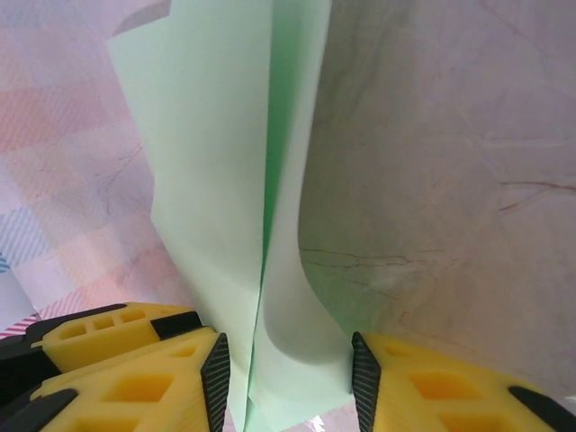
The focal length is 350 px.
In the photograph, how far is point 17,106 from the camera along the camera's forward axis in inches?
7.76

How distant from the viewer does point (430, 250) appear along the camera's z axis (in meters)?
0.07

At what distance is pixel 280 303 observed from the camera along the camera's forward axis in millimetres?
100

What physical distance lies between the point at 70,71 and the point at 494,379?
6.71 inches

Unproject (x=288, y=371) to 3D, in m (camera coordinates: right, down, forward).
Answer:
(0.001, 0.046, 0.105)

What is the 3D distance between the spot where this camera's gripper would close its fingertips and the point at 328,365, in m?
0.01

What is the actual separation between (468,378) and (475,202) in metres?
0.03

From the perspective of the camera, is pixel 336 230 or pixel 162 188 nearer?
pixel 336 230

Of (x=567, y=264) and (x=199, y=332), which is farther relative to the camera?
(x=199, y=332)

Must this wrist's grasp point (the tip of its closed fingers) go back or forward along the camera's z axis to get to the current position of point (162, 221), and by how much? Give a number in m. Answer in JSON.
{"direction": "forward", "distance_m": 0.040}

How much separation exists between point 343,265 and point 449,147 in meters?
0.04

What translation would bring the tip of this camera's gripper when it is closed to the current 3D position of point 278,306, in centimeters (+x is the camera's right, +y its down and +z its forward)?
(-0.3, -1.0, 0.8)

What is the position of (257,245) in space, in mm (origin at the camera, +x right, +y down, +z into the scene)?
(-8, 8, 105)

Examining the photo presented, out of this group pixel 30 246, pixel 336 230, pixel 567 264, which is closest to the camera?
pixel 567 264

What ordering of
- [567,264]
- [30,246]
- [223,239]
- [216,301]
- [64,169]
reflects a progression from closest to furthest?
[567,264]
[223,239]
[216,301]
[64,169]
[30,246]

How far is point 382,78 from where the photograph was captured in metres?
0.07

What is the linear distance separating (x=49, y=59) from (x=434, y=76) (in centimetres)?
15.7

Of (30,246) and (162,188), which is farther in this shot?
(30,246)

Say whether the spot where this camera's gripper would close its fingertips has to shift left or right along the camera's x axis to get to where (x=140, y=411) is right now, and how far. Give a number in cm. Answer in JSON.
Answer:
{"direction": "left", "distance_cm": 2.5}

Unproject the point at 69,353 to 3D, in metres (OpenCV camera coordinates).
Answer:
(-0.082, 0.052, 0.135)

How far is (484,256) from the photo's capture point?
68mm

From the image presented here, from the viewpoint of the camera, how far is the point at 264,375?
0.12 m

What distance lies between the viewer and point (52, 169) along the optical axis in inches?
8.15

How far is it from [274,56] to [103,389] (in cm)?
7.4

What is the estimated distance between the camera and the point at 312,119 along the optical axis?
0.08 m

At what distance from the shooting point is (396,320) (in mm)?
90

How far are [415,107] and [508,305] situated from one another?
0.142ft
